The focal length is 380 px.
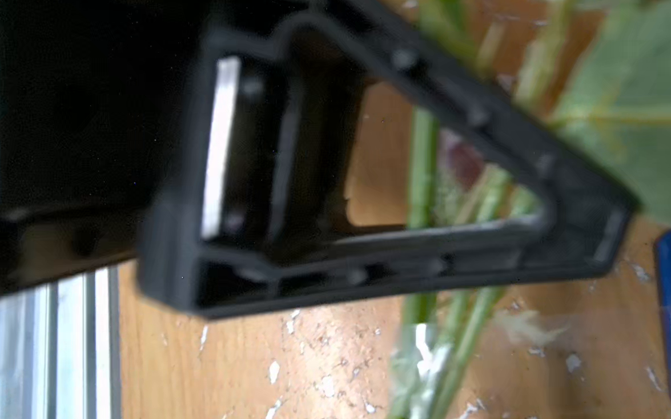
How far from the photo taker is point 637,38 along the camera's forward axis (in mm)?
59

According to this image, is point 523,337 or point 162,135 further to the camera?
point 523,337

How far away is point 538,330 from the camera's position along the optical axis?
0.143 m

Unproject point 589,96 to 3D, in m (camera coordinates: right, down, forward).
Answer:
(0.043, -0.018, 0.063)

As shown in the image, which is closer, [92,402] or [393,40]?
[393,40]

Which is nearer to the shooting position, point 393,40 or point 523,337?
point 393,40

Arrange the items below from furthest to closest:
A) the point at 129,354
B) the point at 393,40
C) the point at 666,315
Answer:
the point at 129,354
the point at 666,315
the point at 393,40

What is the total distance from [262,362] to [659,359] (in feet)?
0.546

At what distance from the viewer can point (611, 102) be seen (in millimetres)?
61

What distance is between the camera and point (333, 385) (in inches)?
6.67

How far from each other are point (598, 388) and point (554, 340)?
0.022 metres

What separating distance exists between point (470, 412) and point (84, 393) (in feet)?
0.708

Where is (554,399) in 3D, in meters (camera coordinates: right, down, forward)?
(0.084, 0.068, 0.134)

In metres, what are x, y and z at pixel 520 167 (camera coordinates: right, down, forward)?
(0.032, -0.007, 0.065)

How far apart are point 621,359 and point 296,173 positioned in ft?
0.455

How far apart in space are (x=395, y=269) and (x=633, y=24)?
5.4 cm

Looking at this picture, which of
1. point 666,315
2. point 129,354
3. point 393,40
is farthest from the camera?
point 129,354

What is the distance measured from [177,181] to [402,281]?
0.043 meters

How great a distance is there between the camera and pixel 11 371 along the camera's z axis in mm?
252

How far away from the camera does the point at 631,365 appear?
128 mm

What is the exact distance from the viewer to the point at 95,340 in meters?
0.233

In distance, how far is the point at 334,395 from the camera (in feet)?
0.551

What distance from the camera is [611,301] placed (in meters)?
0.136
